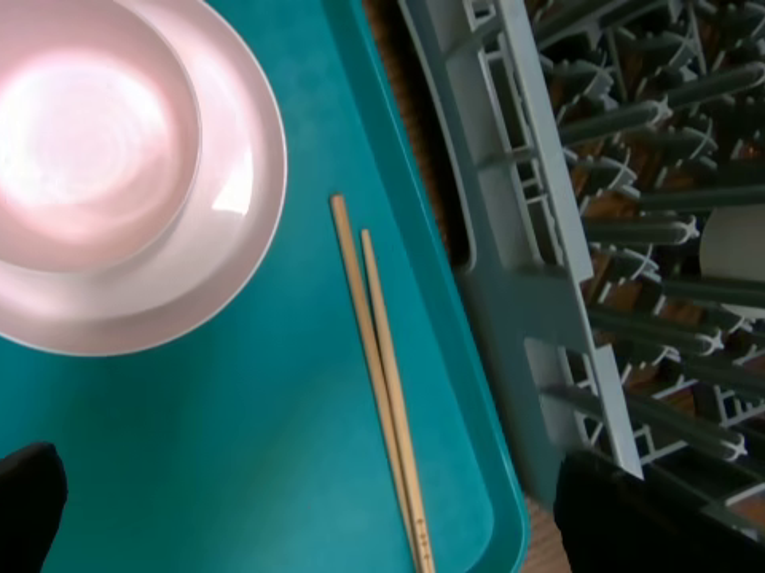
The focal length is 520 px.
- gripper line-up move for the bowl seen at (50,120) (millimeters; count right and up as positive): (-127, +35)
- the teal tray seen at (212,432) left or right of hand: left
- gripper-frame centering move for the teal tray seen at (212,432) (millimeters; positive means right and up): (-54, -125)
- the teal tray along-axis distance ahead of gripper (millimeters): 150
